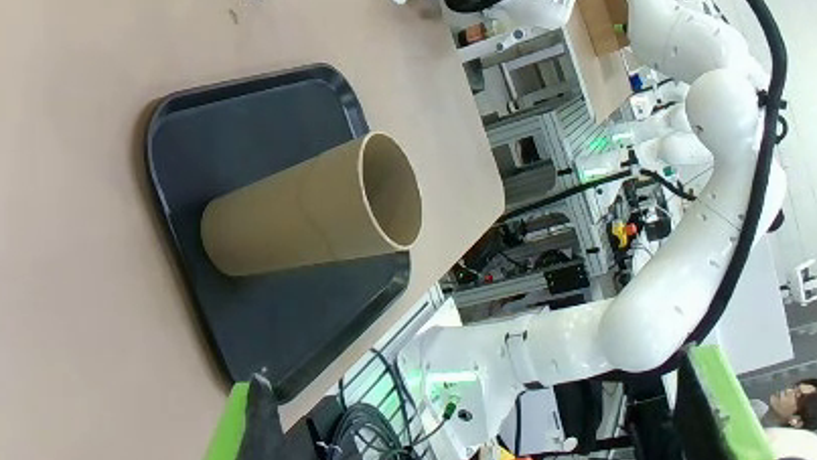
### Would a 0.15 meters slot accommodate the cup at <349, 203> widthwise? (Y/N)
Y

### How long is the cup at <349, 203> at its longest point?
Best guess, 0.172 meters.

### How much distance separates the camera from the cup at <349, 203>?
It's 0.486 meters away.

